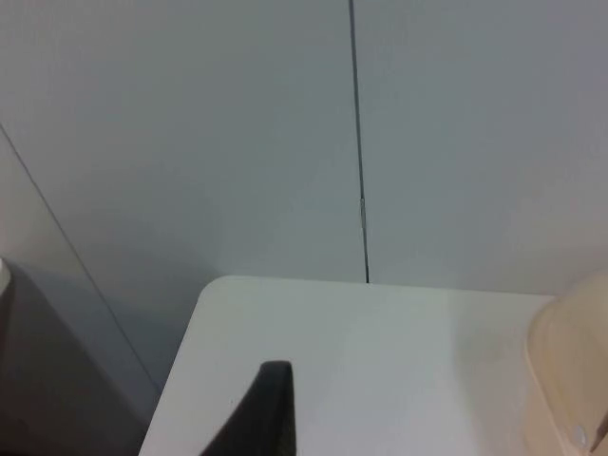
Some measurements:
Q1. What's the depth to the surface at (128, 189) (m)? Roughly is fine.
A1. 0.68 m

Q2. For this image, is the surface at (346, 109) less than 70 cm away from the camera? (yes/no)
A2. Yes

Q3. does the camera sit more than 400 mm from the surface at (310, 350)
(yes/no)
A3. Yes

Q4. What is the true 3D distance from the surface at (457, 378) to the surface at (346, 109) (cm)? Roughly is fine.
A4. 31 cm

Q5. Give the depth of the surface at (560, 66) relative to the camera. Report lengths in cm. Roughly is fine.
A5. 48 cm

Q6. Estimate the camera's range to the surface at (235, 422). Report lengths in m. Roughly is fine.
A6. 0.09 m

